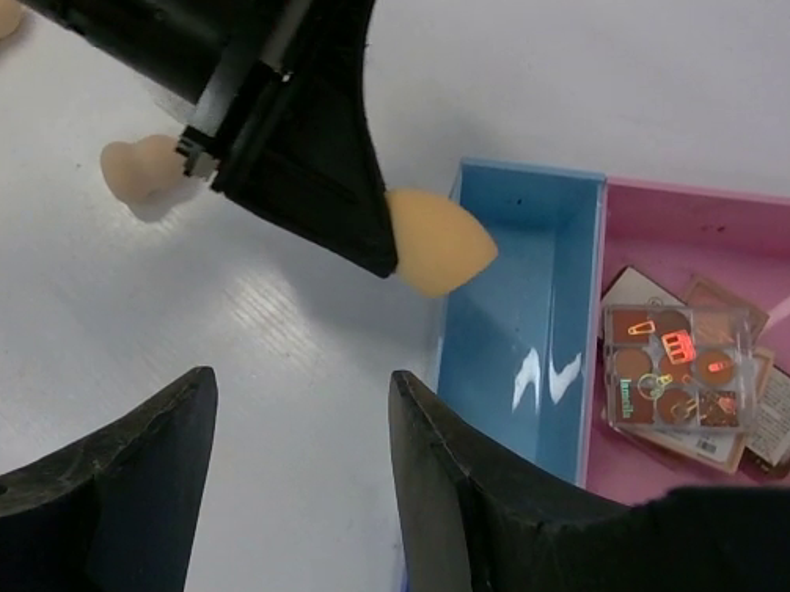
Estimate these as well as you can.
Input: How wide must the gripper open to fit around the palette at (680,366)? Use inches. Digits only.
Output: 2.9
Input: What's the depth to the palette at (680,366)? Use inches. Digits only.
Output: 12.5
